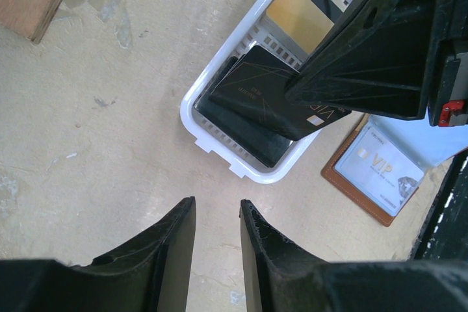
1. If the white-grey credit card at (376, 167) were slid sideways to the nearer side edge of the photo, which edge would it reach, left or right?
right
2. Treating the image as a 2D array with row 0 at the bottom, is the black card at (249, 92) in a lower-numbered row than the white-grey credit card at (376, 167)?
no
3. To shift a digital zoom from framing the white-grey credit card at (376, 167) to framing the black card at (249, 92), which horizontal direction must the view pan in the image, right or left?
left
